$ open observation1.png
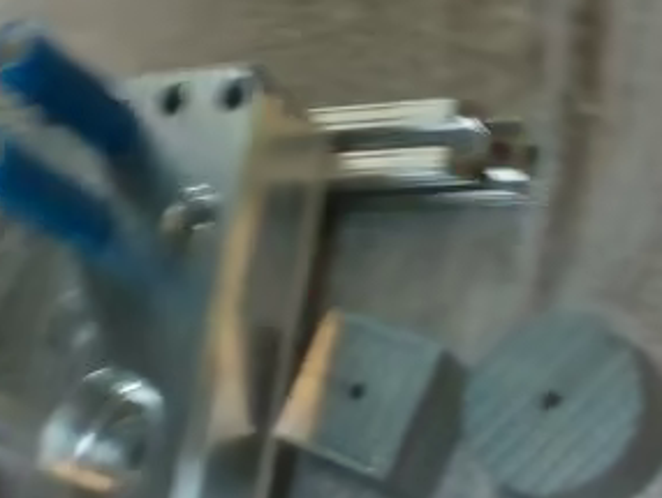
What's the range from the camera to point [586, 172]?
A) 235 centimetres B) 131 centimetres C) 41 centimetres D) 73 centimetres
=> C)
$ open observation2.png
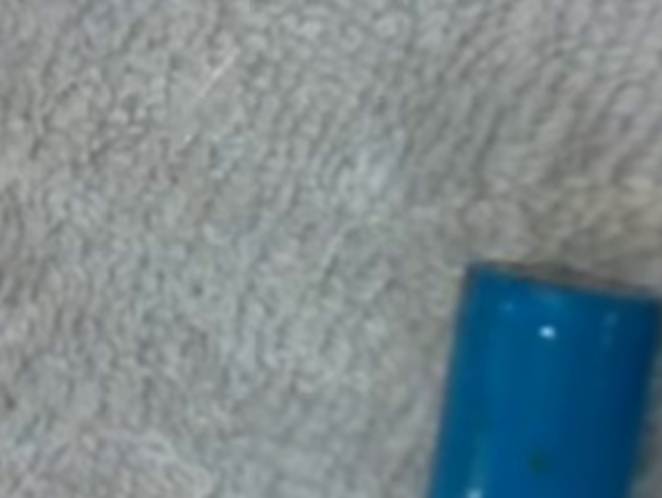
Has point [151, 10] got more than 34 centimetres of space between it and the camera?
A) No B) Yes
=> A)
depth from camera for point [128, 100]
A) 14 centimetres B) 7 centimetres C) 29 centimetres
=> A)
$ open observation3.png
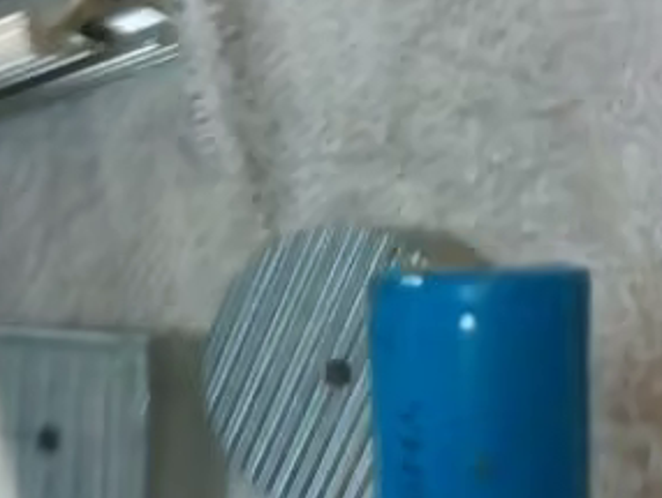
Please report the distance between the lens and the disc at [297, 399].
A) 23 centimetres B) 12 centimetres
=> A)
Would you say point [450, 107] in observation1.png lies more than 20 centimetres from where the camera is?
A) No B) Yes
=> B)
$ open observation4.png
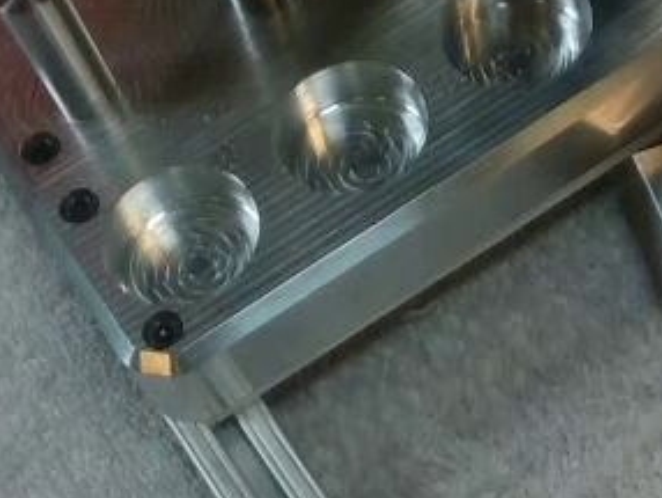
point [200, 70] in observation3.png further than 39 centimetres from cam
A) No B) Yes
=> A)
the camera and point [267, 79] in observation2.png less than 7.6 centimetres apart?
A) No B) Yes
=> A)
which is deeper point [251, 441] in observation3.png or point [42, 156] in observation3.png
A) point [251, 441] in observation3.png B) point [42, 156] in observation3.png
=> B)
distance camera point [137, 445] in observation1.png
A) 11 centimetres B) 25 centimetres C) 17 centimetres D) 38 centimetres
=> D)
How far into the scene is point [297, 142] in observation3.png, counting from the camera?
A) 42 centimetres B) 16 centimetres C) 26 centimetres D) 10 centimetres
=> C)
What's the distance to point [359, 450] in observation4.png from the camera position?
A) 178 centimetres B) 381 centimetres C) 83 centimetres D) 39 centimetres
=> D)
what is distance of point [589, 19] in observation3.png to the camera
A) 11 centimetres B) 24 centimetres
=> B)
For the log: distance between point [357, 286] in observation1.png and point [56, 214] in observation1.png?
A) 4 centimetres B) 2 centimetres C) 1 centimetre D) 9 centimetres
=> D)
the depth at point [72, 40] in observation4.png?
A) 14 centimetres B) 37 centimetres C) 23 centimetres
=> B)
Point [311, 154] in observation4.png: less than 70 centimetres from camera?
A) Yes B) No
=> A)
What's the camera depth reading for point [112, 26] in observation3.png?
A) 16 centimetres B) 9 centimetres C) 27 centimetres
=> C)
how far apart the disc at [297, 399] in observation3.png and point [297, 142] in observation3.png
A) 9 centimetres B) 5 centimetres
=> B)
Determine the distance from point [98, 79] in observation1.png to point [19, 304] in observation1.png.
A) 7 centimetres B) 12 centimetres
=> A)
